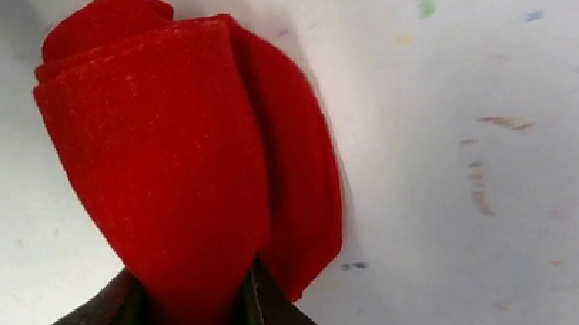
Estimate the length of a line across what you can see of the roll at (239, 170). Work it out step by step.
Real span: about 5.6 cm
Endpoints: (100, 229), (330, 133)
Apparent span = sqrt((330 - 100)^2 + (229 - 133)^2) = 249 px
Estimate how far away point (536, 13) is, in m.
0.102
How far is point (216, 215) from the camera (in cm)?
11.2
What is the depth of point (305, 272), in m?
0.141
